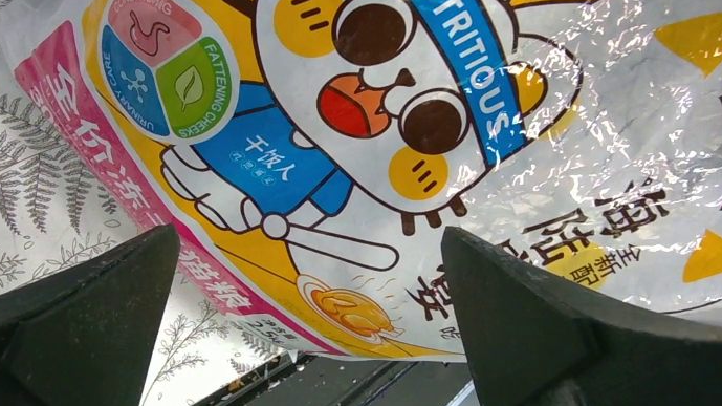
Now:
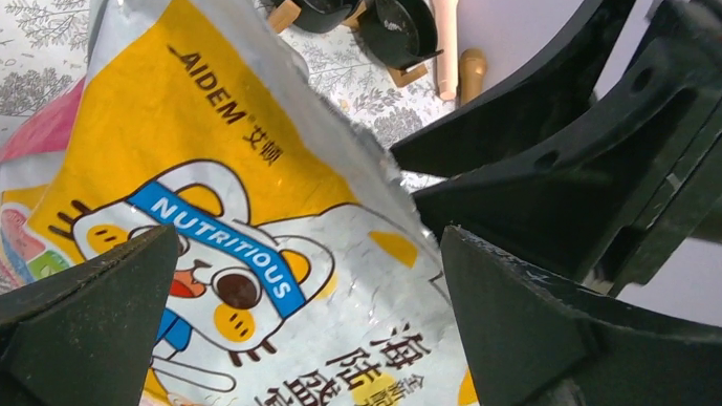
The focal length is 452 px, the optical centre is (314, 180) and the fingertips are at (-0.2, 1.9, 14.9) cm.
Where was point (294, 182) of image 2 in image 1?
out of view
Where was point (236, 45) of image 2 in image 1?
out of view
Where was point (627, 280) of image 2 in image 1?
out of view
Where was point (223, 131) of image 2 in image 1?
out of view
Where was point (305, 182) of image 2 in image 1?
out of view
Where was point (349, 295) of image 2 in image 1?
[586, 134]
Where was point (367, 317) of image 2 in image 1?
[602, 165]
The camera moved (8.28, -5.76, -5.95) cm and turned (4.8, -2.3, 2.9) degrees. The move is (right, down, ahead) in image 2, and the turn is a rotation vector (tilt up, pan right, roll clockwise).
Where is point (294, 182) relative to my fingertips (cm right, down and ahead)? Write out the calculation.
In image 1: out of view, so can't triangulate
Depth ≈ 18.0 cm
Right of the camera = (x − centre x) × depth / focal length = (294 − 314) × 18.0 / 452 = -0.8 cm
Down from the camera = (y − centre y) × depth / focal length = (182 − 180) × 18.0 / 452 = 0.1 cm
Offset = (right, down, depth) − fingertips = (-0.8, 0.1, 18.0) − (-0.2, 1.9, 14.9) = (-0.6, -1.8, 3.1) cm
Between the fingers? no
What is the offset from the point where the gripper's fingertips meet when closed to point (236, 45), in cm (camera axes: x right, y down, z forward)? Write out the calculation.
In image 1: out of view, so can't triangulate
Depth ≈ 16.3 cm
Right of the camera = (x − centre x) × depth / focal length = (236 − 314) × 16.3 / 452 = -2.8 cm
Down from the camera = (y − centre y) × depth / focal length = (45 − 180) × 16.3 / 452 = -4.9 cm
Offset = (right, down, depth) − fingertips = (-2.8, -4.9, 16.3) − (-0.2, 1.9, 14.9) = (-2.6, -6.8, 1.4) cm
Between the fingers? no
